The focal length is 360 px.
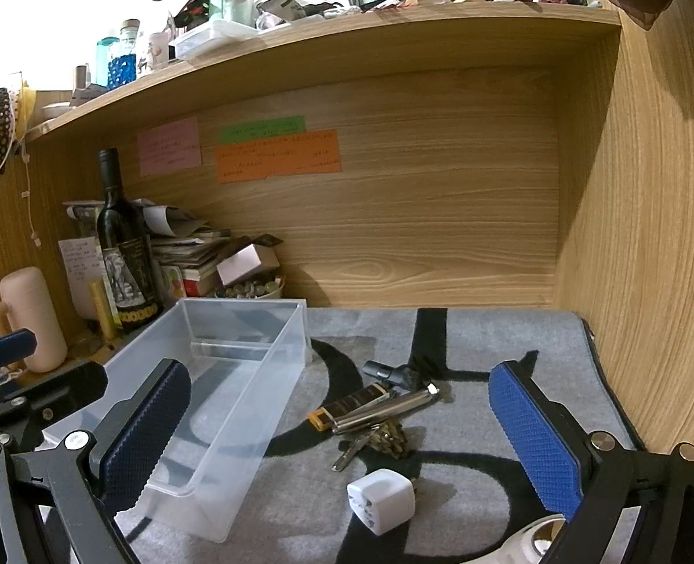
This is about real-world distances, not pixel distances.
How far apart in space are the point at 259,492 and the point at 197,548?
0.069m

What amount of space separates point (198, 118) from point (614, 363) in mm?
670

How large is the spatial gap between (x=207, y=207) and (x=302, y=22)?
39.7 cm

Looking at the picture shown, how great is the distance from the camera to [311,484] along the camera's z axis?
0.245 m

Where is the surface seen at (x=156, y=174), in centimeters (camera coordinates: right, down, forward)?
(-35.1, -19.5, 57.0)

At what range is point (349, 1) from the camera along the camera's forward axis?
0.371 metres

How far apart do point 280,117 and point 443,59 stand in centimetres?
25.6

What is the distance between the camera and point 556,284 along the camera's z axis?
470 mm

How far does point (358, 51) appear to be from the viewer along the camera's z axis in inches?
12.03

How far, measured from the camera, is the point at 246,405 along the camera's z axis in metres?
0.242

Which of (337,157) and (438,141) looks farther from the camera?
(337,157)

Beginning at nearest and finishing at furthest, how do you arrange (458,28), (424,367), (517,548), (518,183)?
(517,548) → (458,28) → (424,367) → (518,183)

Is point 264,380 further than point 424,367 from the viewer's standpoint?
No

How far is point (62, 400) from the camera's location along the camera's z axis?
0.342 feet

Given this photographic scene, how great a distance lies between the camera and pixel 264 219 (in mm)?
559

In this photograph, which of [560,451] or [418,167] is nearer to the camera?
[560,451]

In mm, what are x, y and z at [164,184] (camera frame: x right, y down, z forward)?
(-332, -174, 575)

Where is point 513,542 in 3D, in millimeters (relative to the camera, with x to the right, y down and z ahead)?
(97, 151, 149)

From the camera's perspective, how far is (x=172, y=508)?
0.570ft

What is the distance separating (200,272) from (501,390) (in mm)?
480

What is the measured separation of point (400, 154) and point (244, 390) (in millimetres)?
378

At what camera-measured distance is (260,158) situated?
52.2 cm

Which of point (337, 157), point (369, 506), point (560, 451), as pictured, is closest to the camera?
point (560, 451)
